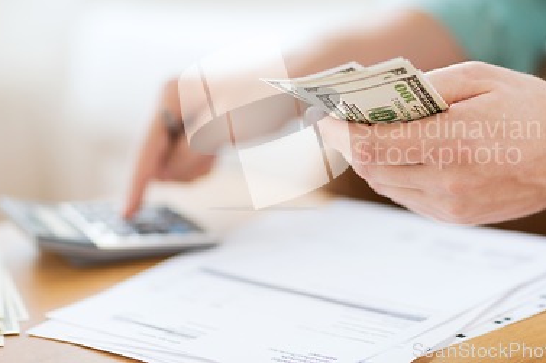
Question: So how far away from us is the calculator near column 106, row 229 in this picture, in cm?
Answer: 99.1 centimeters

